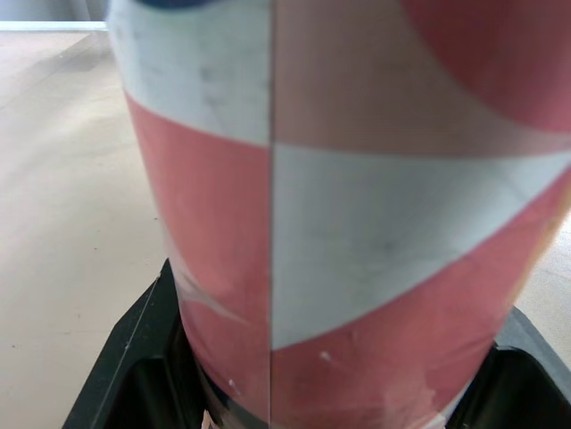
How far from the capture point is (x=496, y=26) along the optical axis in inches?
1.57

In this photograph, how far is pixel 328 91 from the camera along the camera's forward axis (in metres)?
0.04

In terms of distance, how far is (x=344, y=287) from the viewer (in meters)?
0.05

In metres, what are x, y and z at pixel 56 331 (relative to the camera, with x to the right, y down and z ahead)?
(-0.083, 0.041, 0.123)

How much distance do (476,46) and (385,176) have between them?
0.02 meters

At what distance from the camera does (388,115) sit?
0.04m

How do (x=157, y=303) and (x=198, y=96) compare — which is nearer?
(x=198, y=96)

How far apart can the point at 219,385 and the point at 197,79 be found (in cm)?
5.2

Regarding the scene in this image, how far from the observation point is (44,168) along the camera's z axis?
223 mm

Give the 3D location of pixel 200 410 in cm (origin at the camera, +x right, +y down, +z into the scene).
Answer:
(-1.7, 3.9, 6.9)

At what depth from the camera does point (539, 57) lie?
0.140 feet

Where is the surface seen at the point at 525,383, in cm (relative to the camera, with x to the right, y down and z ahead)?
(4.2, 3.0, 6.1)

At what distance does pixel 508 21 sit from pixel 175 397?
0.246 ft

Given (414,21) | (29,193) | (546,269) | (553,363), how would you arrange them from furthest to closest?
(29,193) > (546,269) > (553,363) > (414,21)

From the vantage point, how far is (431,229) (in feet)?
0.16

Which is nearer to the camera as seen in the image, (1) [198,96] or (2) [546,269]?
(1) [198,96]

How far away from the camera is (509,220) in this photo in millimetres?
54

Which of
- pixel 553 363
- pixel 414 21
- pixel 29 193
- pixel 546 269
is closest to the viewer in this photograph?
pixel 414 21

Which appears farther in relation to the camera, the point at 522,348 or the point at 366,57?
the point at 522,348

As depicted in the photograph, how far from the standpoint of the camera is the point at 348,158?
45mm

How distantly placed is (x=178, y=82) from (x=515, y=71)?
4.3cm
